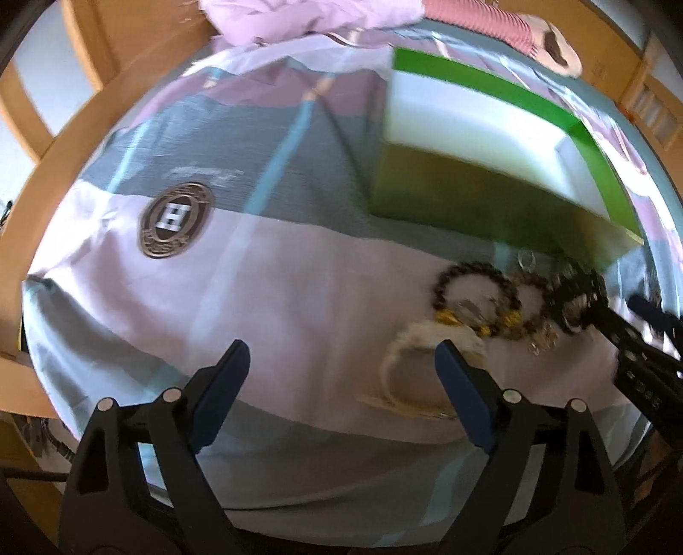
The point at (x=293, y=418) vs the point at (x=480, y=270): is the first one farther from the camera?

No.

The point at (x=203, y=254) vs the point at (x=444, y=444): is the first one farther from the camera?

Yes.

Find the depth of the point at (x=282, y=348). No need to be exact. Say it as you would aloud.

Sixteen centimetres.

Tell me the distance from the viewpoint to the point at (x=404, y=186). No need to be exact. Say it as you would aloud.

Sixteen centimetres.

